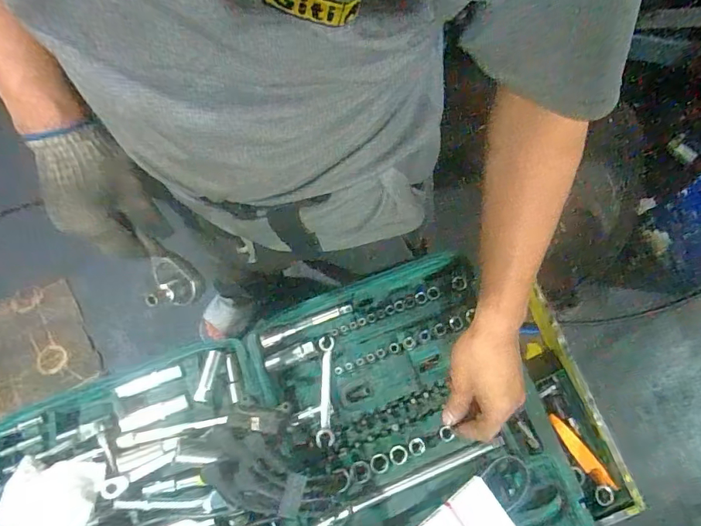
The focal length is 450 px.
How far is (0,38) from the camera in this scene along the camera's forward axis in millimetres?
414

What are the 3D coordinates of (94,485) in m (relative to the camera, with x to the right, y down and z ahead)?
(-0.285, 0.252, 0.562)

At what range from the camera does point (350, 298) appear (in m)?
0.638

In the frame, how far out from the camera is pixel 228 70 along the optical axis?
28.7cm

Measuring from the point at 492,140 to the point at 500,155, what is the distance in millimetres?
16

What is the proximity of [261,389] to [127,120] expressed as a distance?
14.24 inches

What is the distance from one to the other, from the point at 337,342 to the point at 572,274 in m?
1.029

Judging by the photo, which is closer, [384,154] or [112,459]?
[384,154]

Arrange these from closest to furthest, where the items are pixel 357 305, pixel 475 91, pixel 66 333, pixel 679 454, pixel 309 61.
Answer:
1. pixel 309 61
2. pixel 475 91
3. pixel 357 305
4. pixel 679 454
5. pixel 66 333

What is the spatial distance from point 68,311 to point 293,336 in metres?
1.224

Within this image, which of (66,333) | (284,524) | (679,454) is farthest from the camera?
(66,333)

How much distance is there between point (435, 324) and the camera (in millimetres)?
604

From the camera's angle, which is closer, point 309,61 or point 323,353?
point 309,61

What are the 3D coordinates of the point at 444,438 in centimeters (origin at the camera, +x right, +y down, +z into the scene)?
(11.8, 21.6, 55.0)

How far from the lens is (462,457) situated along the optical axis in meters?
0.552

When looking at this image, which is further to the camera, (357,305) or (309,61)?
(357,305)

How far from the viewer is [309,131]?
341mm

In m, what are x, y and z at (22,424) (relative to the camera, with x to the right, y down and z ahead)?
(-0.396, 0.199, 0.622)

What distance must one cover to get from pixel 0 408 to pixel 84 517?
3.853 ft

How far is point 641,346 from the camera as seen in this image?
1.429 metres

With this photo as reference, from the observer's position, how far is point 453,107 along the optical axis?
16.38 inches

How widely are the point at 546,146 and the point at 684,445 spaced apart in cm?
141.2

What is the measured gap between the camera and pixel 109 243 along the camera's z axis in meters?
0.483
